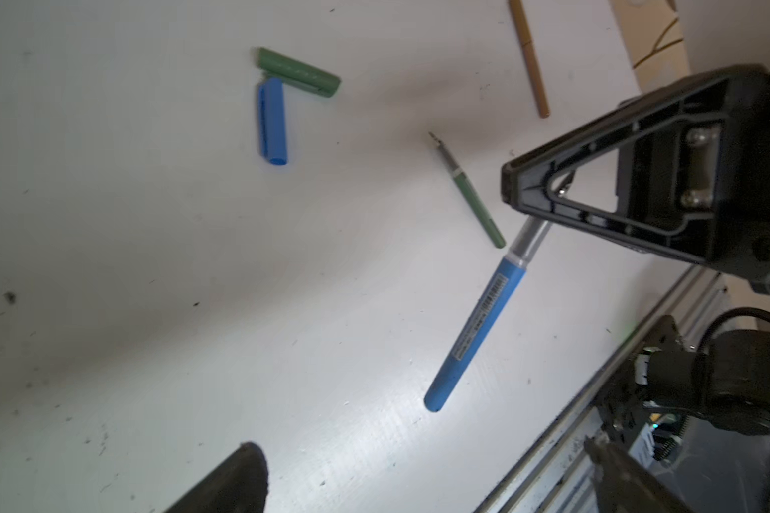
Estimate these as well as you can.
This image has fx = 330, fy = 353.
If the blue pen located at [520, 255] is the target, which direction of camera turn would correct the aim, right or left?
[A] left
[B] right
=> B
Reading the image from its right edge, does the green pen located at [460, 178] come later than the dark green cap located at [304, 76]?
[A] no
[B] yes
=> A
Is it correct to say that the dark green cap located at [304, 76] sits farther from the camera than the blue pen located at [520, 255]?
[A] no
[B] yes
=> B
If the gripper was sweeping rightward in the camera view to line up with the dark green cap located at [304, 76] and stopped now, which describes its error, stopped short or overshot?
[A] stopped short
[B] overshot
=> B
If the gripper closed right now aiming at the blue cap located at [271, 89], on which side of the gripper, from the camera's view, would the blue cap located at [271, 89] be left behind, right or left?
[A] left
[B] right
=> A
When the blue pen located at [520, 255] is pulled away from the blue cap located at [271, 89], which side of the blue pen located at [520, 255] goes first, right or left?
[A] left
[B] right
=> B
